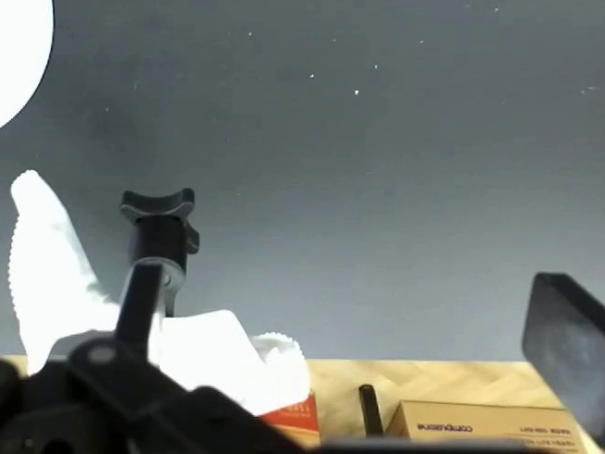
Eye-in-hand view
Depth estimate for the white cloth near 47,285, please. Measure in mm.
approx. 298 millimeters
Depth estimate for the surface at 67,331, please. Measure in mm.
approx. 295 millimeters
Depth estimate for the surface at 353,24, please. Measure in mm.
approx. 468 millimeters
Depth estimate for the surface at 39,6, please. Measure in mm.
approx. 431 millimeters
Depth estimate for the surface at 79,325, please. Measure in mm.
approx. 298 millimeters
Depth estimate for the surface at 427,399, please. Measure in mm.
approx. 2166 millimeters
